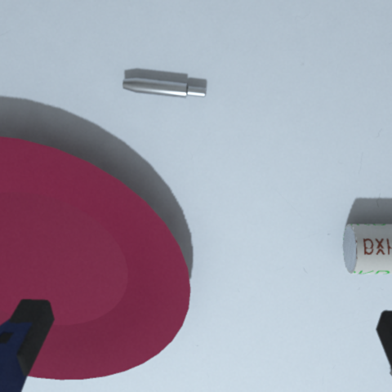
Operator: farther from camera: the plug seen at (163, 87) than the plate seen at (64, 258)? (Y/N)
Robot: N.
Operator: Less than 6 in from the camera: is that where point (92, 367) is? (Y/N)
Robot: N.
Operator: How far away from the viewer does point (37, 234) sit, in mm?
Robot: ~291 mm.
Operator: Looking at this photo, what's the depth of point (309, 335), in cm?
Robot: ~33.5 cm.
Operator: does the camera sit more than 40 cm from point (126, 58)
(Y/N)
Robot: N.
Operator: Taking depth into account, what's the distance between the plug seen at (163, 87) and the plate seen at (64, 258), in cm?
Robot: ~15.3 cm.
